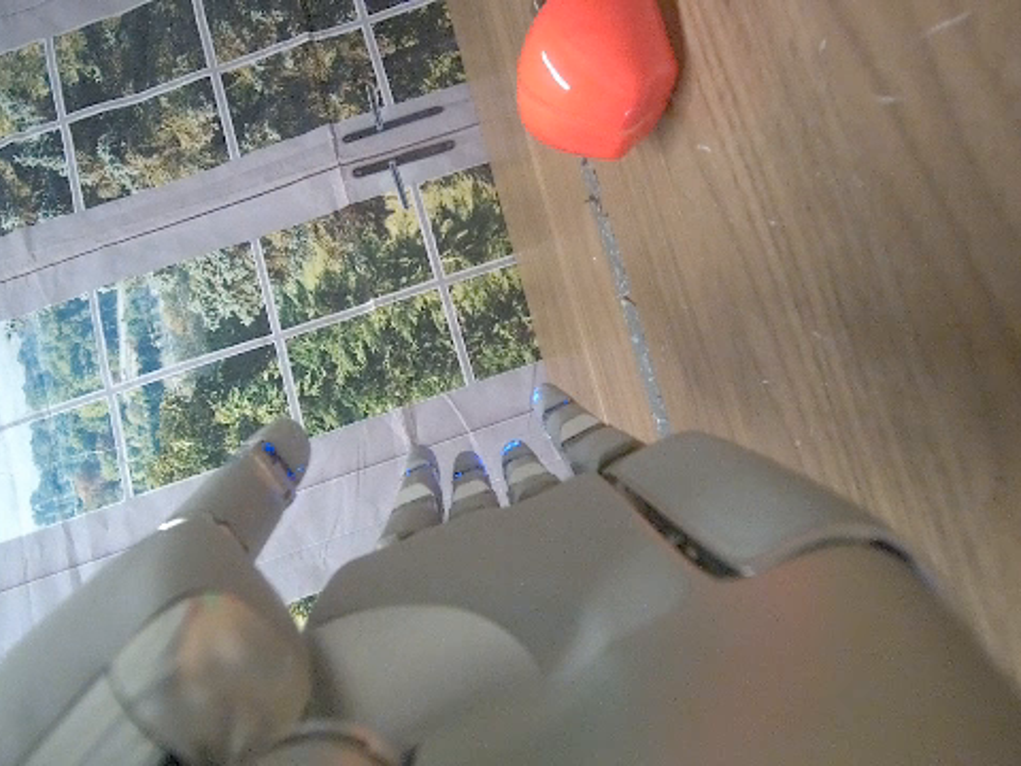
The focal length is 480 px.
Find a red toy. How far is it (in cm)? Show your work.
Position in the image: (596, 60)
Opposite edges: (517, 79), (675, 79)
Apparent size = 675 − 517 = 158 px
True size ≈ 5.8 cm
Distance from the camera = focal length × true size ÷ apparent size = 480 × 5.8 ÷ 158 = 17.6 cm
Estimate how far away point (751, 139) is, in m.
0.151
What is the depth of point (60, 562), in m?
0.510
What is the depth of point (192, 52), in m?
0.596
